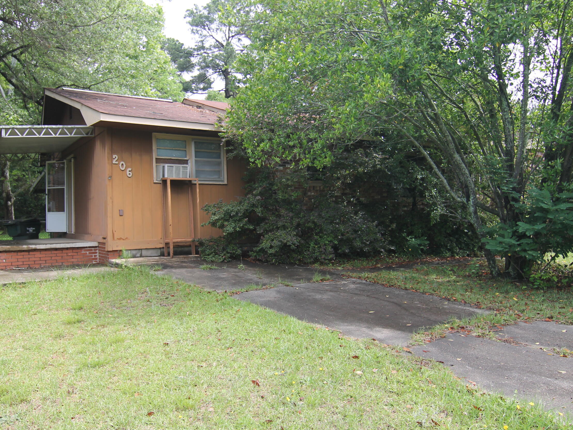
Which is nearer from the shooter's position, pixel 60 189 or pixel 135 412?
pixel 135 412

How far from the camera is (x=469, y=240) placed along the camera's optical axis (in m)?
12.0

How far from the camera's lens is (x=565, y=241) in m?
6.74

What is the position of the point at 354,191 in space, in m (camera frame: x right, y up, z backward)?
(1.66, 0.57, -11.12)

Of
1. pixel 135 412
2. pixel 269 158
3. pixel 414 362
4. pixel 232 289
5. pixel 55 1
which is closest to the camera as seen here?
pixel 135 412

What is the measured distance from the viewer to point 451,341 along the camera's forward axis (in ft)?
14.3

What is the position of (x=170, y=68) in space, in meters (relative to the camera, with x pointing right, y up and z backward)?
(-6.65, 8.37, -25.31)

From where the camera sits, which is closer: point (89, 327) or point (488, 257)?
point (89, 327)

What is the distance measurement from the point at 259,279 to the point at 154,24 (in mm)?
17466

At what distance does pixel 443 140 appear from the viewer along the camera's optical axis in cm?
784

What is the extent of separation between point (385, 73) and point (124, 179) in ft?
19.3

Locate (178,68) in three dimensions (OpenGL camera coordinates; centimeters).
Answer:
(-816, 1100, -3336)

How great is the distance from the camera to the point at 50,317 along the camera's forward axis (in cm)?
513

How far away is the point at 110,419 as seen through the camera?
110 inches

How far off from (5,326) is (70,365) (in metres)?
1.68

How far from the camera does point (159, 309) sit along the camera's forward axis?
5.50m

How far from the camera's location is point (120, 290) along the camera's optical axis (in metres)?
6.50

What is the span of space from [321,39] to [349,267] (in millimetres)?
4408

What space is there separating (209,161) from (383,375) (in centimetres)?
792

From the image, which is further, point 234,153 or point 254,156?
point 234,153

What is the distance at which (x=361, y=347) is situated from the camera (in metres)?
4.15

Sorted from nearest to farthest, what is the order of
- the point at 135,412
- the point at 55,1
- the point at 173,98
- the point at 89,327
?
the point at 135,412, the point at 89,327, the point at 55,1, the point at 173,98

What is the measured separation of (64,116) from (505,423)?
1219cm
